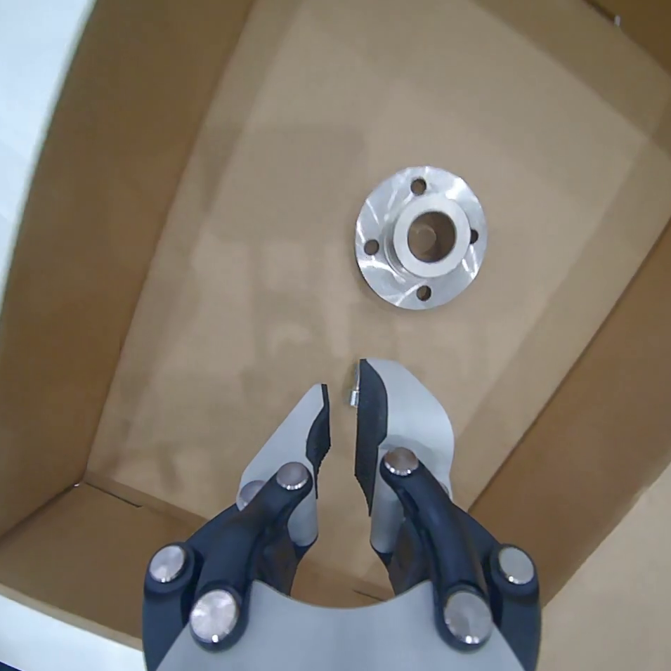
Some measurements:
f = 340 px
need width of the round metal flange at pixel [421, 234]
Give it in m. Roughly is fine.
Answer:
Something like 0.06m.
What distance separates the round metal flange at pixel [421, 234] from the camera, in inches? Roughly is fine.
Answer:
Close to 6in.
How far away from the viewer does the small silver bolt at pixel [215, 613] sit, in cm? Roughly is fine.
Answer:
The camera is 6cm from the small silver bolt at pixel [215, 613].
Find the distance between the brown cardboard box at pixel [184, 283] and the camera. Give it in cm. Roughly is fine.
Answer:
Approximately 15cm.
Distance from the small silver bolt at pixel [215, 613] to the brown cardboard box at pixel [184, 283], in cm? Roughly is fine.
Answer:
They're about 14cm apart.
